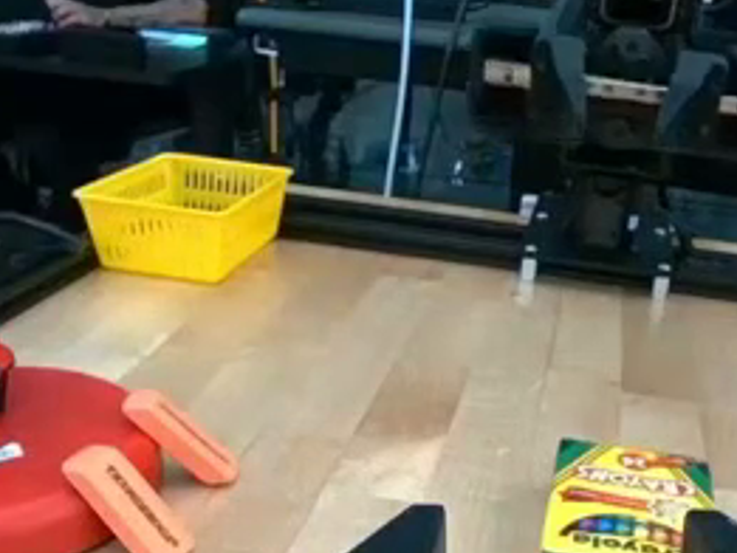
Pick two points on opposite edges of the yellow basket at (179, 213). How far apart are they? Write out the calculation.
True size ~ 14.2 cm
Edge pixels: (84, 204), (274, 228)
Apparent size = sqrt((274 - 84)**2 + (228 - 204)**2) = 192 px
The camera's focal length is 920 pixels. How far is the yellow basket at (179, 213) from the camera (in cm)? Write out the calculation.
Depth = focal length * true size / apparent size = 920 * 14.2 / 192 = 68.0 cm
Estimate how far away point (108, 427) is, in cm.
41.2
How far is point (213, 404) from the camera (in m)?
0.497
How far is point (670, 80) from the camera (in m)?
0.543
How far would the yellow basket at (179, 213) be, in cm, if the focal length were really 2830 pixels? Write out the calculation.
Depth = focal length * true size / apparent size = 2830 * 14.2 / 192 = 209.3 cm
